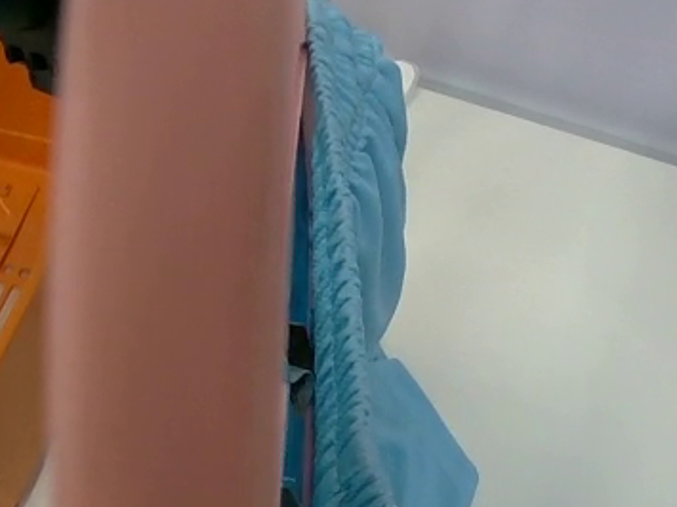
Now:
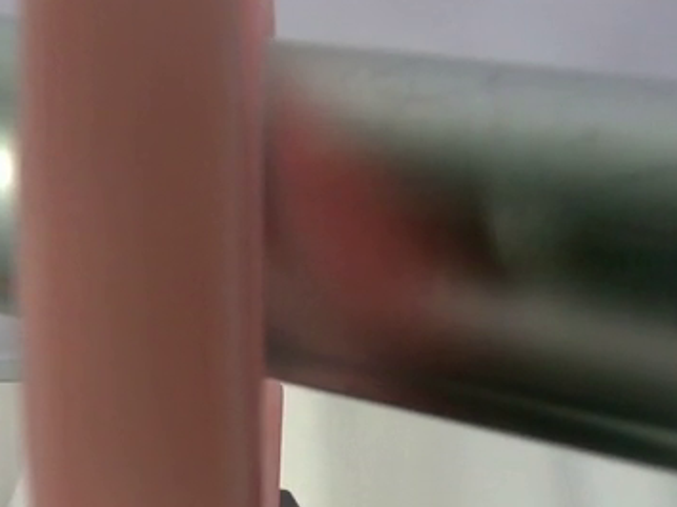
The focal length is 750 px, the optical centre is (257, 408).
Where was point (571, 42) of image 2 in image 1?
out of view
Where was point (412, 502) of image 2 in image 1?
out of view
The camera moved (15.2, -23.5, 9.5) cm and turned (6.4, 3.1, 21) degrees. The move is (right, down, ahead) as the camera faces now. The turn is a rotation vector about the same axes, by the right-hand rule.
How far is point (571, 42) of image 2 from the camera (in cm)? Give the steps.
Same point in image 1: out of view, so can't triangulate
Depth by eye ~ 34.3 cm
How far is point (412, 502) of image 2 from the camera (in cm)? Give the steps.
Same point in image 1: out of view, so can't triangulate
Depth by eye ~ 56.6 cm
